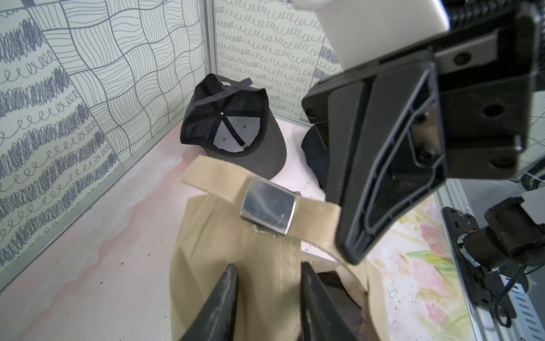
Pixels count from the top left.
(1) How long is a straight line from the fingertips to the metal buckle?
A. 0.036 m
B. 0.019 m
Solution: A
